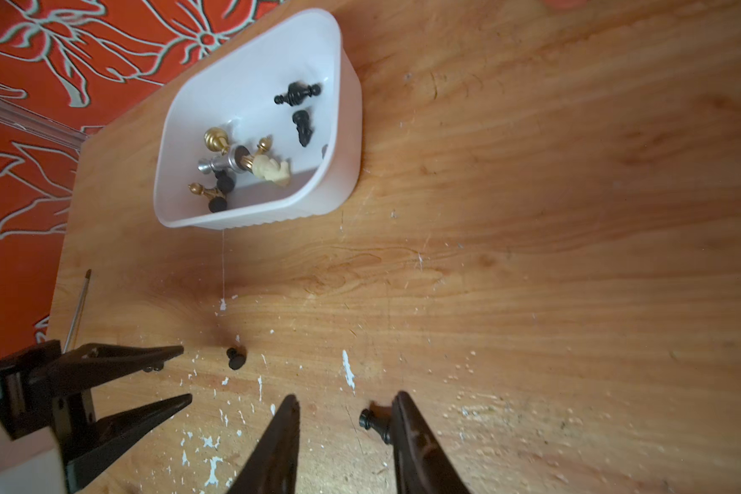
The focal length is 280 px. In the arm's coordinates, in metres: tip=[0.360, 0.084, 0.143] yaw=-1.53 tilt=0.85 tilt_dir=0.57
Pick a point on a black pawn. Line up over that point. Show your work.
Black pawn: pixel (236, 357)
Where the gripper would land: (439, 364)
Offset right in the picture ≈ -0.201 m
Offset up in the picture ≈ -0.008 m (measured parallel to the ground, though from here the point appears above the landing spot)
Picture right, in the arm's axes = (cos(yaw), sin(yaw)) = (cos(-1.53), sin(-1.53)) = (0.041, -0.999)
Picture up, in the arm's axes = (-sin(yaw), cos(yaw)) = (0.999, 0.041)
Move = offset right · picture right + offset up · picture up = -0.201 · (0.041, -0.999) + (-0.008) · (0.999, 0.041) = (-0.016, 0.200) m
Goal = tip + move = (0.360, 0.084) + (-0.016, 0.200) = (0.344, 0.284) m
Distance to move = √((-0.016)² + 0.200²) = 0.201 m
Lined up before moving (within 0.02 m)? 0.201 ≥ 0.02, so no
